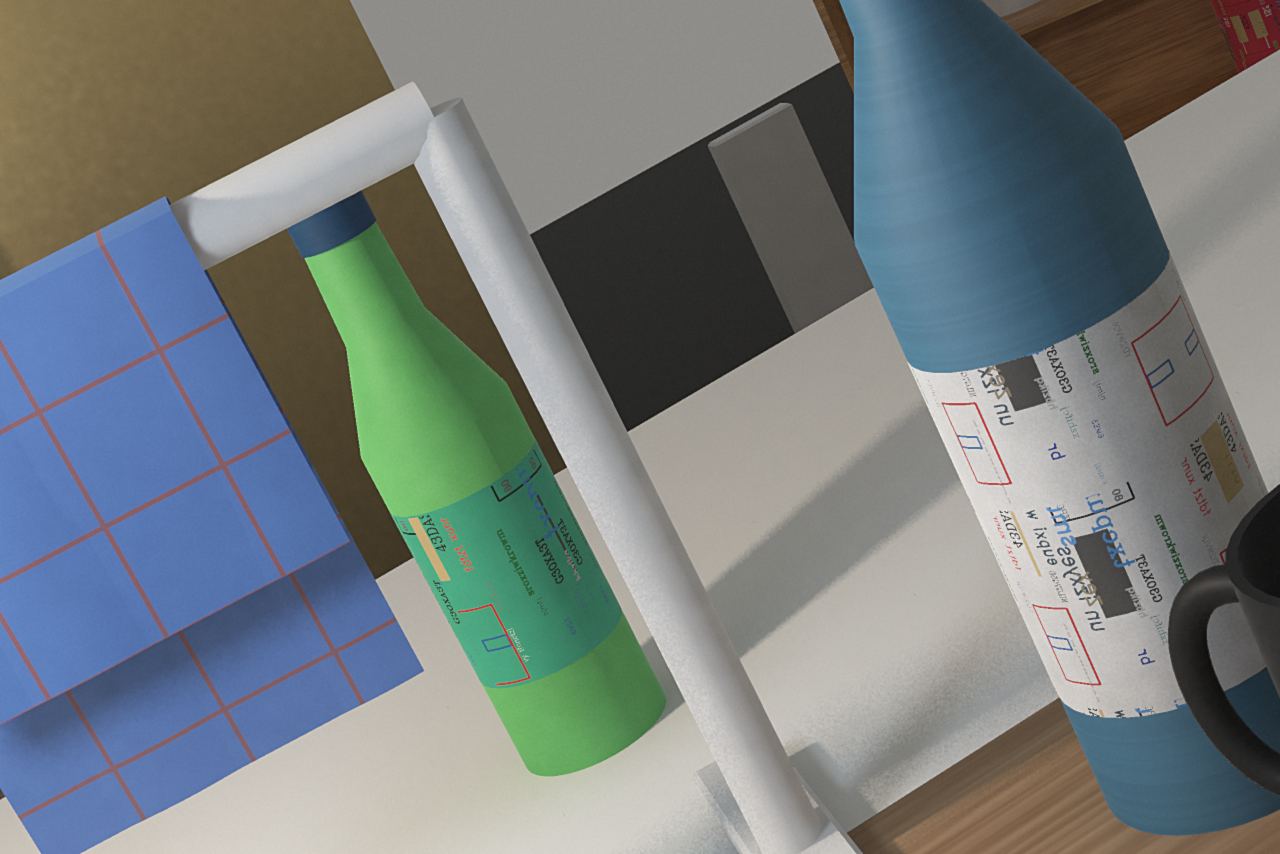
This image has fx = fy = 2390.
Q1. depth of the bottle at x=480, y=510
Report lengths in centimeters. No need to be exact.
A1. 86 centimeters

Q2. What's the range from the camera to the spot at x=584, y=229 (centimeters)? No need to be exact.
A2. 498 centimeters

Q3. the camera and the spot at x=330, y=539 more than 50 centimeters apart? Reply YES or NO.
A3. YES

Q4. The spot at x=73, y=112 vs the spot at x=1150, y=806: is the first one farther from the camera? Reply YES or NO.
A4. YES

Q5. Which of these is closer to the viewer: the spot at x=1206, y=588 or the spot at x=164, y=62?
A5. the spot at x=1206, y=588

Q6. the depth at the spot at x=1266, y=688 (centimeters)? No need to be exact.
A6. 65 centimeters

